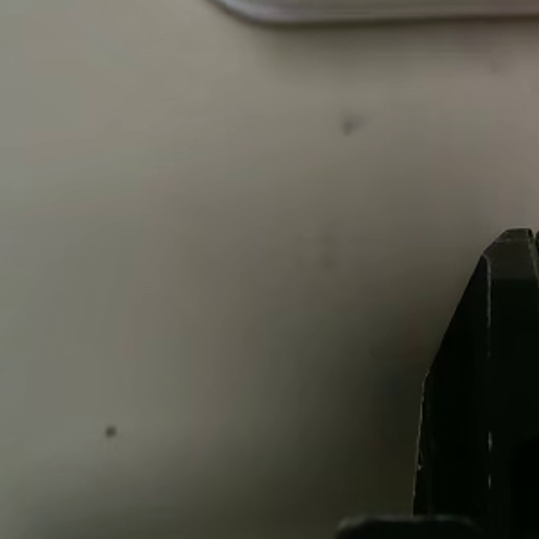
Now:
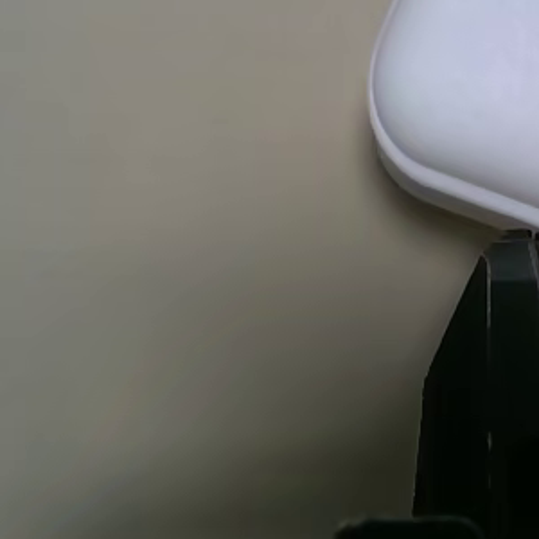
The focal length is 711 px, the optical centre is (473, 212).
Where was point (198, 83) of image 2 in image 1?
out of view
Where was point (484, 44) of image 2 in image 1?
out of view
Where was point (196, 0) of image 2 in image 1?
out of view
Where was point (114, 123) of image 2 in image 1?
out of view
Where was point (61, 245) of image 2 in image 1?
out of view
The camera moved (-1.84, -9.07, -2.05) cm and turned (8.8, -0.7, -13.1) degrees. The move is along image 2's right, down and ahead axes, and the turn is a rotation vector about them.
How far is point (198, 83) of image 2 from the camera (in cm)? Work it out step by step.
Same point in image 1: out of view, so can't triangulate
Estimated depth ≈ 11.6 cm
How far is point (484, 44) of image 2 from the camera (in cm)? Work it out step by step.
Same point in image 1: out of view, so can't triangulate
Estimated depth ≈ 11.4 cm
